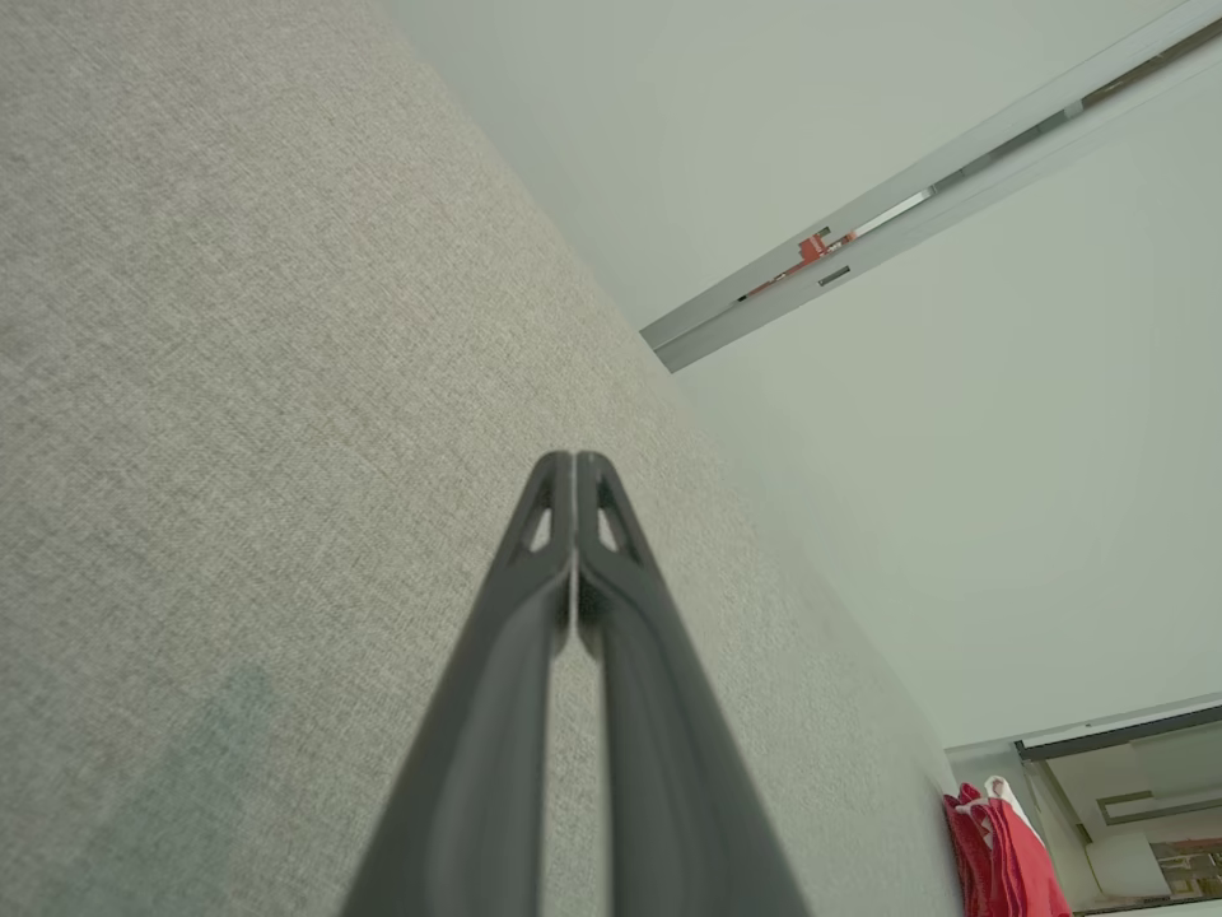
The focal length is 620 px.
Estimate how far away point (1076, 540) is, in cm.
84.4
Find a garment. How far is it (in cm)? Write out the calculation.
Position in the image: (1001, 860)
Edges: (957, 861), (1043, 844)
Apparent span = √((1043 − 957)² + (861 − 844)²) = 88 px
Physical span ≈ 6.7 cm
Distance = focal length × physical span ÷ apparent span = 620 × 6.7 ÷ 88 = 47.2 cm
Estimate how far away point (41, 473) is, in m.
0.131
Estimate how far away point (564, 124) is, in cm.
67.0
